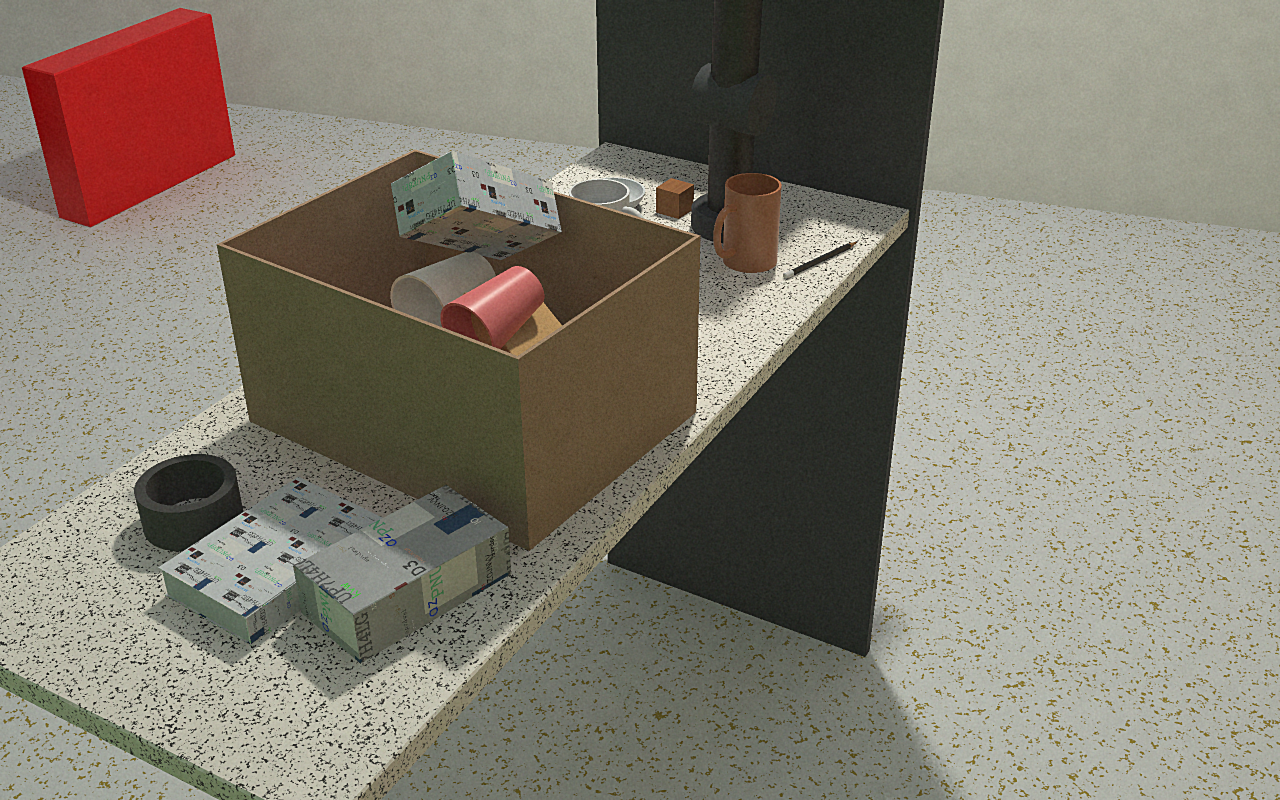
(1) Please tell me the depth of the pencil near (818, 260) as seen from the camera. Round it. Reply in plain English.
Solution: Close to 6 feet.
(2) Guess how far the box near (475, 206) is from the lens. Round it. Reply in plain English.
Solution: Depth: 5 feet.
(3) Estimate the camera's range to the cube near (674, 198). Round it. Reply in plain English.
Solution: Its depth is about 7 feet.
